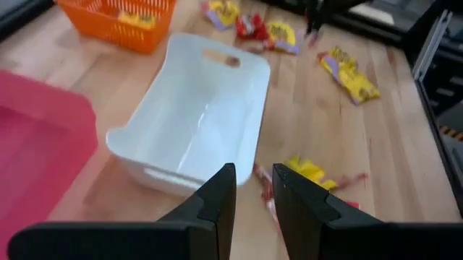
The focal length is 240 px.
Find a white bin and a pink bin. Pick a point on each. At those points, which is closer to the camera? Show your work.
White bin: pixel (190, 131), depth ≈ 32.2 cm
Pink bin: pixel (48, 143), depth ≈ 27.6 cm
Depths: 27.6 < 32.2
Closer: pink bin
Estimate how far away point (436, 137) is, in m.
0.429
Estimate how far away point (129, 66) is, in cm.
36.9
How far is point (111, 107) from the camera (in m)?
0.321
